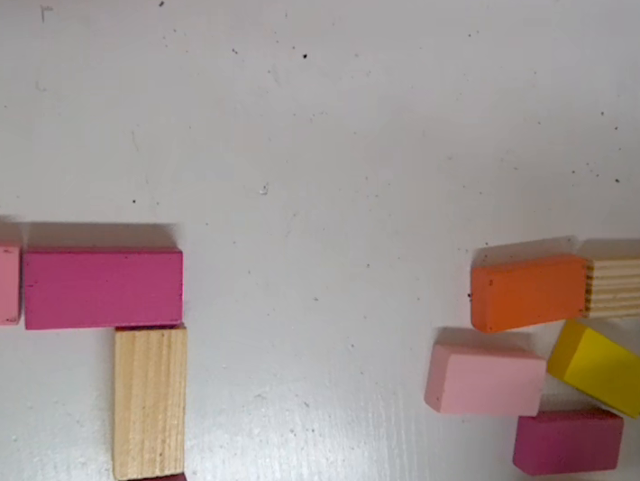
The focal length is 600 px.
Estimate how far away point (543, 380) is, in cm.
31.0
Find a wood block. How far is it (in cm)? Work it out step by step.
Location: (150, 353)
Endpoints: (148, 478), (151, 329)
Apparent span = √((151 − 148)² + (478 − 329)²) = 149 px
Real span ≈ 5.9 cm
Distance from the camera = focal length × real span / apparent span = 600 × 5.9 / 149 = 23.8 cm
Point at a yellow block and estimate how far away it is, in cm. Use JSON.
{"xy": [595, 364], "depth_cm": 31.9}
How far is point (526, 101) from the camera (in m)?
0.301
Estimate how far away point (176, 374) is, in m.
0.250
